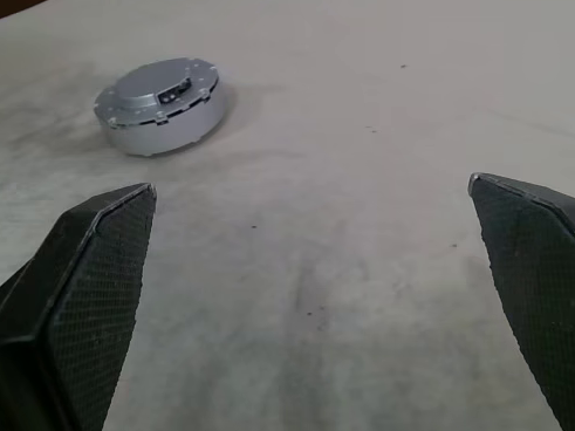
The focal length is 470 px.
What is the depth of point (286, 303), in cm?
21.8
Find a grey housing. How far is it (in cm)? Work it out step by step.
Pixel: (165, 104)
Opposite edges: (102, 126), (223, 86)
Size in pixels = sqrt((223 - 102)^2 + (126 - 86)^2) = 127 px
Physical size ≈ 9.0 cm
Depth = focal length * physical size / size in pixels = 470 * 9.0 / 127 = 33.3 cm
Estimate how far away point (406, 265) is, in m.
0.22
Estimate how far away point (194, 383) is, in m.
0.20
